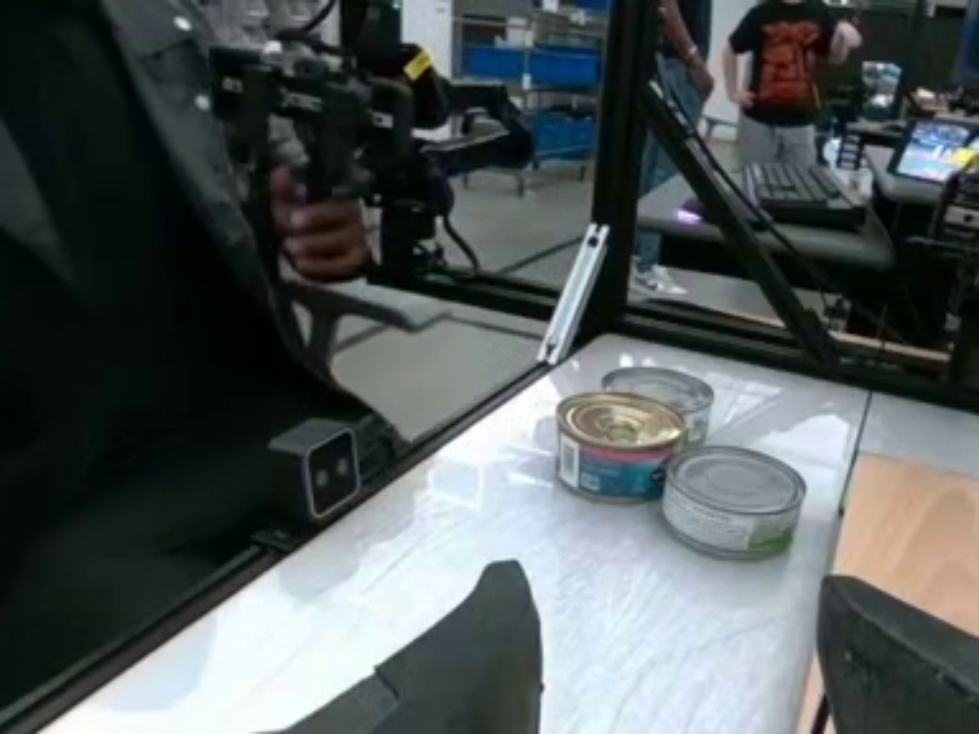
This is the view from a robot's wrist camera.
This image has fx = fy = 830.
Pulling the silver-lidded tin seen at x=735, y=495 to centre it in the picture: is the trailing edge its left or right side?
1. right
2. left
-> 1. right
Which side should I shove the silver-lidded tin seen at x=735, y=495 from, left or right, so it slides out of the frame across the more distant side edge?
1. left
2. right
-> 2. right
